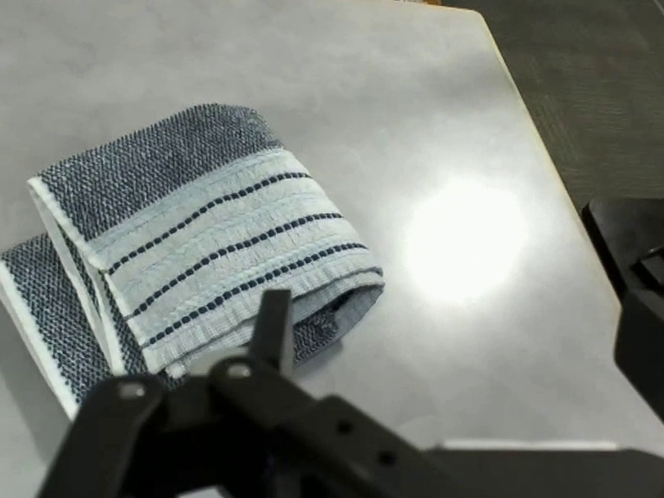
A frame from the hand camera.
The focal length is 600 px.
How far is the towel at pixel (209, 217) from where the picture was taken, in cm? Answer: 39.2 cm.
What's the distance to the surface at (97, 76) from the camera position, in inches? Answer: Its depth is about 21.0 in.
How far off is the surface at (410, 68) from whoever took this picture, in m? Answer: I'd say 0.647 m.
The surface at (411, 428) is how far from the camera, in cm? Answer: 41.0 cm.
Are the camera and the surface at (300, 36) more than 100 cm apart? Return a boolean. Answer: False
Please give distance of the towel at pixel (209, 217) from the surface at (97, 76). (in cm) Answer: Somewhere around 23.0 cm.
